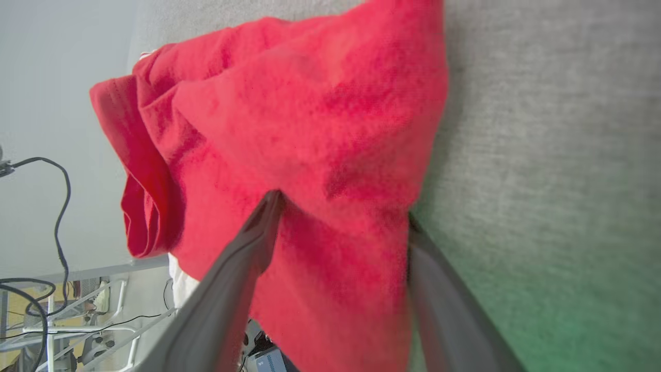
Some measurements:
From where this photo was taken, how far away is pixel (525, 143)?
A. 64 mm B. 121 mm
A
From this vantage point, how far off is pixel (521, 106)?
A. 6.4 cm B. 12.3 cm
A
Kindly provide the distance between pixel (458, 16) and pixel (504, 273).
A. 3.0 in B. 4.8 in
A
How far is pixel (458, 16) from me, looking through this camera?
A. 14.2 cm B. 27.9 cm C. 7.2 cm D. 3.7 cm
C
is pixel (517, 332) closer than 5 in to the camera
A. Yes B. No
A
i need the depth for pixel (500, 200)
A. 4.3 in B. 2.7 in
B
